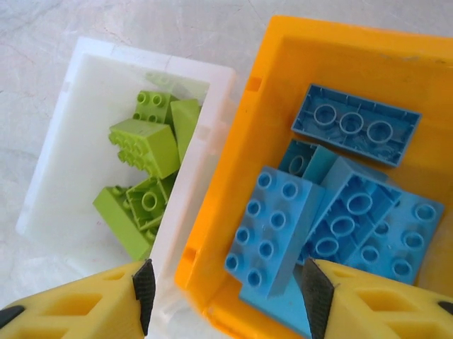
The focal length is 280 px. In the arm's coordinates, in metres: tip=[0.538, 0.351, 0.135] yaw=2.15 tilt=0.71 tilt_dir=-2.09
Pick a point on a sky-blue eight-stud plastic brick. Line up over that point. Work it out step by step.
Sky-blue eight-stud plastic brick: at (272, 225)
Going straight down, the gripper lands at: (265, 254)
Error right in the image ≈ 0.004 m
Error up in the image ≈ 0.014 m
Image right, in the arm's axes = (cos(yaw), sin(yaw)) = (cos(2.15), sin(2.15)) = (-0.547, 0.837)
Image up, in the arm's axes = (-sin(yaw), cos(yaw)) = (-0.837, -0.547)
Move = error right × image right + error up × image up = 0.004 × (-0.547, 0.837) + 0.014 × (-0.837, -0.547) = (-0.014, -0.004) m
Goal = tip + move = (0.538, 0.351) + (-0.014, -0.004) = (0.524, 0.347) m
Distance to move = √((-0.014)² + (-0.004)²) = 0.015 m
Lined up to begin with (within 0.02 m)? 0.015 < 0.02, so yes
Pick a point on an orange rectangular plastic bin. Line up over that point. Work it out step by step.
Orange rectangular plastic bin: at (234, 176)
Going straight down, the gripper lands at: (265, 254)
Error right in the image ≈ -0.009 m
Error up in the image ≈ 0.038 m
Image right, in the arm's axes = (cos(yaw), sin(yaw)) = (cos(2.15), sin(2.15)) = (-0.547, 0.837)
Image up, in the arm's axes = (-sin(yaw), cos(yaw)) = (-0.837, -0.547)
Move = error right × image right + error up × image up = -0.009 × (-0.547, 0.837) + 0.038 × (-0.837, -0.547) = (-0.027, -0.028) m
Goal = tip + move = (0.538, 0.351) + (-0.027, -0.028) = (0.511, 0.323) m
Distance to move = √((-0.027)² + (-0.028)²) = 0.039 m
Lined up to begin with (within 0.02 m)? 0.039 ≥ 0.02, so no
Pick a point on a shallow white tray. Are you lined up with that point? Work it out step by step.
Shallow white tray: at (194, 191)
Going straight down, the gripper lands at: (265, 254)
Error right in the image ≈ -0.031 m
Error up in the image ≈ 0.032 m
Image right, in the arm's axes = (cos(yaw), sin(yaw)) = (cos(2.15), sin(2.15)) = (-0.547, 0.837)
Image up, in the arm's axes = (-sin(yaw), cos(yaw)) = (-0.837, -0.547)
Move = error right × image right + error up × image up = -0.031 × (-0.547, 0.837) + 0.032 × (-0.837, -0.547) = (-0.010, -0.043) m
Goal = tip + move = (0.538, 0.351) + (-0.010, -0.043) = (0.528, 0.308) m
Distance to move = √((-0.010)² + (-0.043)²) = 0.044 m
Lined up (within 0.02 m)? 0.044 ≥ 0.02, so no
